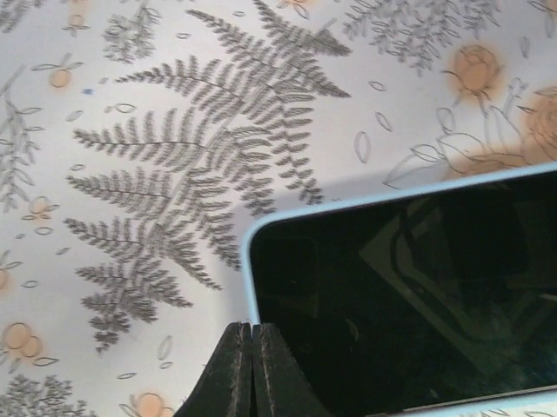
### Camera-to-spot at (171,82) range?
About 0.155 meters.

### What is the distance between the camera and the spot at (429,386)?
About 0.130 meters.

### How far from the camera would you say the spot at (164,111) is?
About 0.153 meters.

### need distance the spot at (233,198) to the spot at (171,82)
About 0.057 meters.

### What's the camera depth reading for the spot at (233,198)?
About 0.148 meters.

